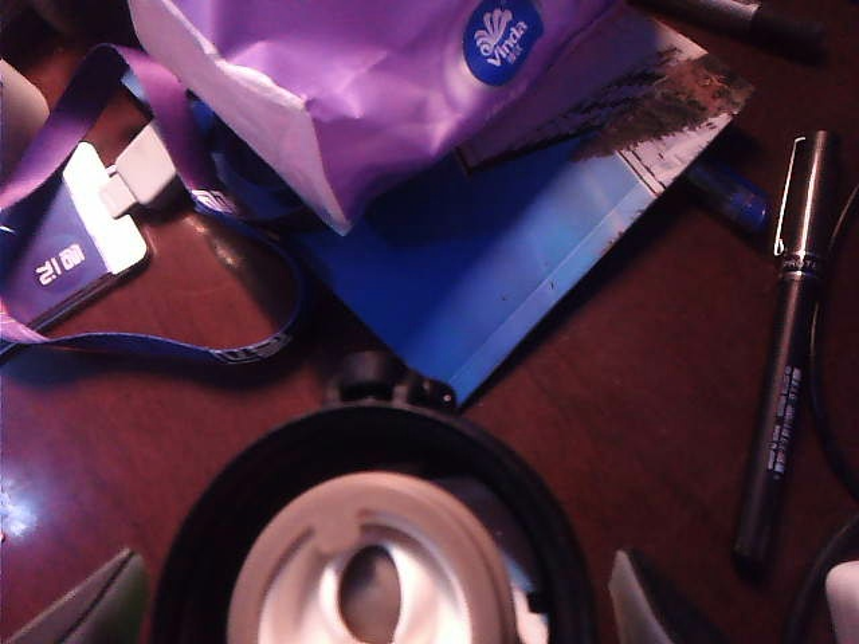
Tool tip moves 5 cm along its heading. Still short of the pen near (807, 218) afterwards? Yep
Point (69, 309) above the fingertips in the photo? Yep
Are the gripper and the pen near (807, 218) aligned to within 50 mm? Nope
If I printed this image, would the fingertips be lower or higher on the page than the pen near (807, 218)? Lower
